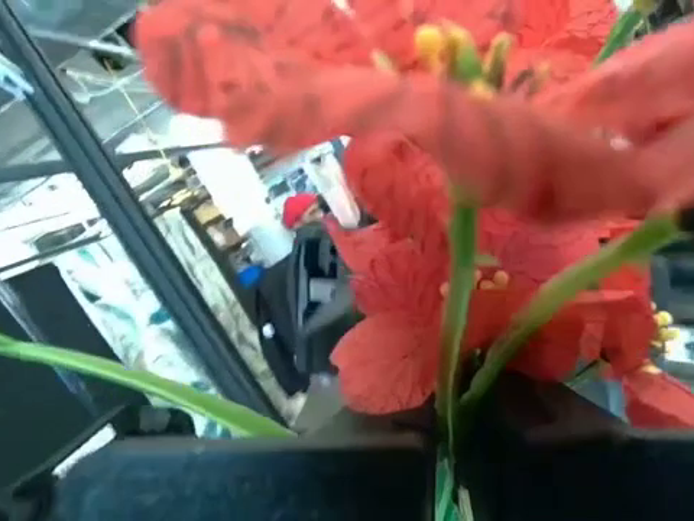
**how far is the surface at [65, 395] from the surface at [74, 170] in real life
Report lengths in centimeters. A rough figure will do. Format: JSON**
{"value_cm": 231}

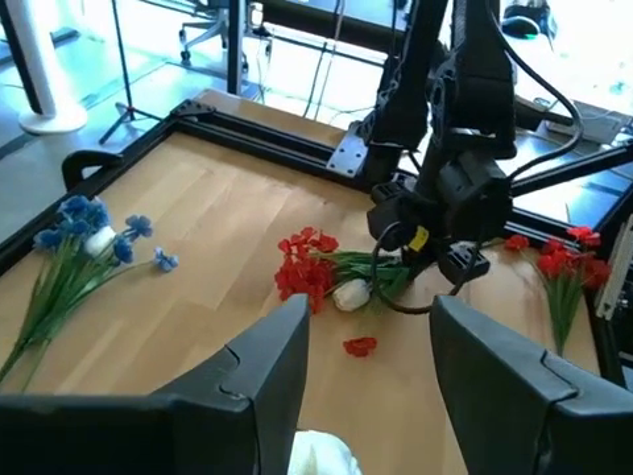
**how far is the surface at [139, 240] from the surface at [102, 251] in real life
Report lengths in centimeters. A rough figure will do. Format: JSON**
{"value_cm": 6}

